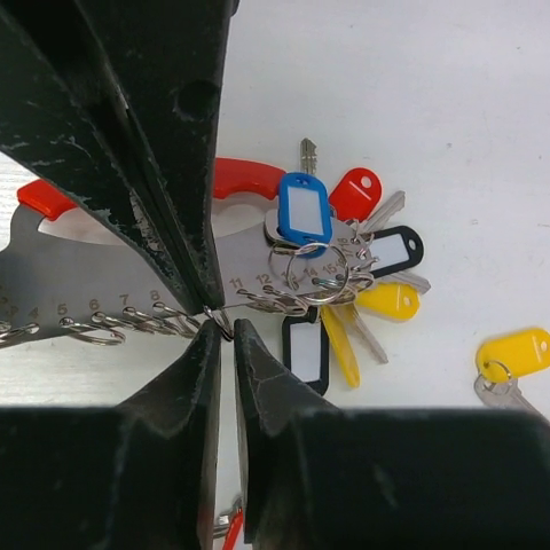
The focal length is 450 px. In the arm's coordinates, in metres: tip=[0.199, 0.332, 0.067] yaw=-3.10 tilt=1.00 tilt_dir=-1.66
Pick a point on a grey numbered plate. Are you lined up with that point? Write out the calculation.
Grey numbered plate: pixel (46, 280)
Going straight down, the gripper lands at: (203, 324)
Gap right in the image ≈ -0.061 m
Gap up in the image ≈ 0.016 m
Image right, in the arm's axes = (cos(yaw), sin(yaw)) = (cos(-3.10), sin(-3.10)) = (-0.999, -0.042)
Image up, in the arm's axes = (-sin(yaw), cos(yaw)) = (0.042, -0.999)
Move = gap right · image right + gap up · image up = -0.061 · (-0.999, -0.042) + 0.016 · (0.042, -0.999) = (0.062, -0.013) m
Target = tip + move = (0.199, 0.332) + (0.062, -0.013) = (0.261, 0.319) m
Distance to move = √(0.062² + (-0.013)²) = 0.063 m
Lined up (within 0.02 m)? 0.063 ≥ 0.02, so no
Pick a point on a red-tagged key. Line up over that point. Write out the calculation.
Red-tagged key: pixel (354, 197)
Going straight down, the gripper lands at: (203, 324)
Gap right in the image ≈ 0.074 m
Gap up in the image ≈ 0.062 m
Image right, in the arm's axes = (cos(yaw), sin(yaw)) = (cos(-3.10), sin(-3.10)) = (-0.999, -0.042)
Image up, in the arm's axes = (-sin(yaw), cos(yaw)) = (0.042, -0.999)
Move = gap right · image right + gap up · image up = 0.074 · (-0.999, -0.042) + 0.062 · (0.042, -0.999) = (-0.071, -0.065) m
Target = tip + move = (0.199, 0.332) + (-0.071, -0.065) = (0.128, 0.267) m
Distance to move = √((-0.071)² + (-0.065)²) = 0.096 m
Lined up to begin with (within 0.02 m)? 0.096 ≥ 0.02, so no
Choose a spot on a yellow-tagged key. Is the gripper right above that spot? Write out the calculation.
Yellow-tagged key: pixel (525, 352)
Going straight down, the gripper lands at: (203, 324)
Gap right in the image ≈ 0.169 m
Gap up in the image ≈ -0.015 m
Image right, in the arm's axes = (cos(yaw), sin(yaw)) = (cos(-3.10), sin(-3.10)) = (-0.999, -0.042)
Image up, in the arm's axes = (-sin(yaw), cos(yaw)) = (0.042, -0.999)
Move = gap right · image right + gap up · image up = 0.169 · (-0.999, -0.042) + (-0.015) · (0.042, -0.999) = (-0.169, 0.008) m
Target = tip + move = (0.199, 0.332) + (-0.169, 0.008) = (0.030, 0.340) m
Distance to move = √((-0.169)² + 0.008²) = 0.169 m
Lined up (within 0.02 m)? 0.169 ≥ 0.02, so no
